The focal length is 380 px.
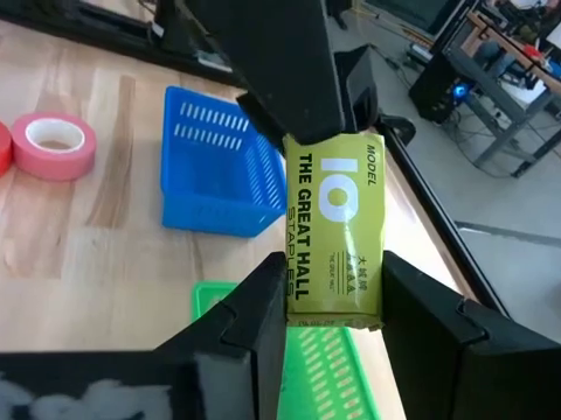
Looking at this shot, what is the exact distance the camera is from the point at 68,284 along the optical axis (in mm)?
275

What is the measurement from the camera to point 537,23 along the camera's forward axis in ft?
10.208

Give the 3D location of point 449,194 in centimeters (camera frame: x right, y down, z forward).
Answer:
(120.9, -11.3, 265.6)

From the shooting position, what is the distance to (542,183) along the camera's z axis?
146.37 inches

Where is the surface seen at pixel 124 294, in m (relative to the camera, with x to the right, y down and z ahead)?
(-0.114, 0.062, 0.287)

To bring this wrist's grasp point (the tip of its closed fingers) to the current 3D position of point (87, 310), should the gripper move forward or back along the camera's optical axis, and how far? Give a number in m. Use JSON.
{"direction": "forward", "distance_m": 0.159}

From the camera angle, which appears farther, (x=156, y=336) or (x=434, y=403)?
(x=156, y=336)

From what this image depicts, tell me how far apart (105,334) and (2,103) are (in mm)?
245

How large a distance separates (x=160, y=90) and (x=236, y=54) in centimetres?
42.6

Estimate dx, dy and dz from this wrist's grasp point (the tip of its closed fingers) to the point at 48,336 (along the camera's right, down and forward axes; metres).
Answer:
(-0.163, 0.062, 0.139)

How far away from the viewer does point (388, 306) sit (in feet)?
0.292

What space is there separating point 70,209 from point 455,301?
1.040ft

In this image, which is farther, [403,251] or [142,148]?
[403,251]

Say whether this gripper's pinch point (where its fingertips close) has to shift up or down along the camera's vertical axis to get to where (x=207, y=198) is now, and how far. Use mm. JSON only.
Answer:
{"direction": "up", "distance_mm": 27}

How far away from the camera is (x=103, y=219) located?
12.64 inches

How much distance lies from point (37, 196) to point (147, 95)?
199 millimetres

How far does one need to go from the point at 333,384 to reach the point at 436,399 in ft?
0.740

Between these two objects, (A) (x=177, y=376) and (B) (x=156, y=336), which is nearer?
(A) (x=177, y=376)

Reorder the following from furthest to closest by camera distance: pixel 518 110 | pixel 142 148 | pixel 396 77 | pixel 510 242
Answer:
pixel 396 77 > pixel 518 110 > pixel 510 242 > pixel 142 148

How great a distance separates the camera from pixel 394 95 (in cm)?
354.0

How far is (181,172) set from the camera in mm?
390

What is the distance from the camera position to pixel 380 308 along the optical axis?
92 millimetres

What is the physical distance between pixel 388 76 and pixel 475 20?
0.908 meters

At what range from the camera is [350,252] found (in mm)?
95

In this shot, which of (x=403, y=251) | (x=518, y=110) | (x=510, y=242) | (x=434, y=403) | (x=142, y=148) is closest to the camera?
(x=434, y=403)

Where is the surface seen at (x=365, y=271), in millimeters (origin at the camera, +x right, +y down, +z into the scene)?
(21, 15, 94)

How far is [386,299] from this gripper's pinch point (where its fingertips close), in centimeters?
2.0
